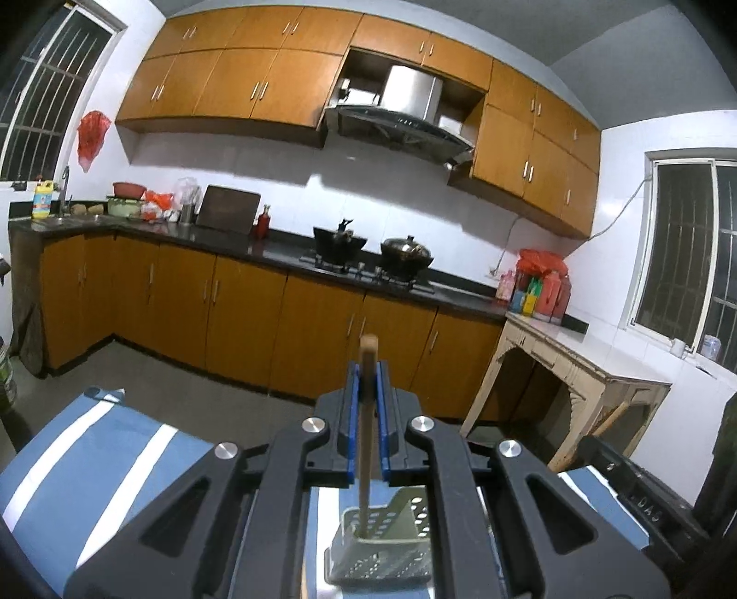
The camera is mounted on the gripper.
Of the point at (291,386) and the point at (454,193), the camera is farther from the point at (454,193).
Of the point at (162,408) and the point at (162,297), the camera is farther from the point at (162,297).
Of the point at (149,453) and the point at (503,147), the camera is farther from the point at (503,147).
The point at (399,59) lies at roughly 1.2 m from the camera.
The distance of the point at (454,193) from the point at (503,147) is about 0.5 m.
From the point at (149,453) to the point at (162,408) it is 1.1 m.
